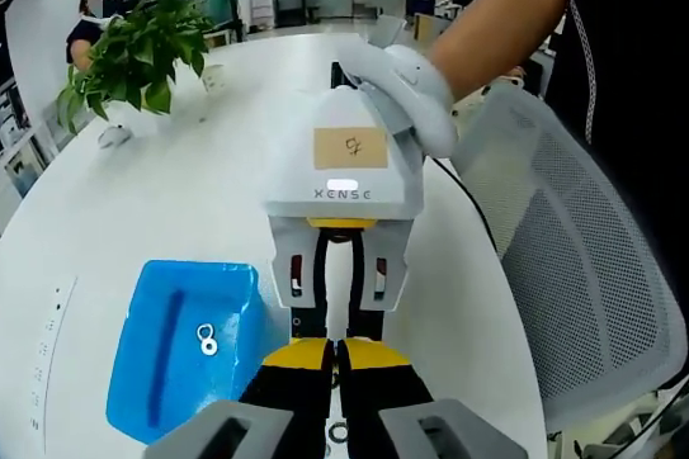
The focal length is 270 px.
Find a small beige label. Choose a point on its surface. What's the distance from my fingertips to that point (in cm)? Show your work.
Where the fingertips would meet: at (342, 343), depth ~ 11.6 cm
Small beige label: at (341, 147), depth ~ 9.1 cm
Forward = object depth - fingertip depth = 9.1 - 11.6 = -2.5 cm
Right of the fingertips ~ -0.1 cm
Down from the fingertips ~ -8.3 cm
Distance = sqrt(forward**2 + right**2 + down**2) = sqrt((-2.5)**2 + (-0.1)**2 + (-8.3)**2) = 8.7 cm
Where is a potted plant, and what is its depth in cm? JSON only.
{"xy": [138, 48], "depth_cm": 30.9}
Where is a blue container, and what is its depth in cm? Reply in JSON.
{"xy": [164, 375], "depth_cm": 18.3}
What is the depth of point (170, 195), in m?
0.359
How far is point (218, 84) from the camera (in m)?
0.625
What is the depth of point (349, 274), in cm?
26.9
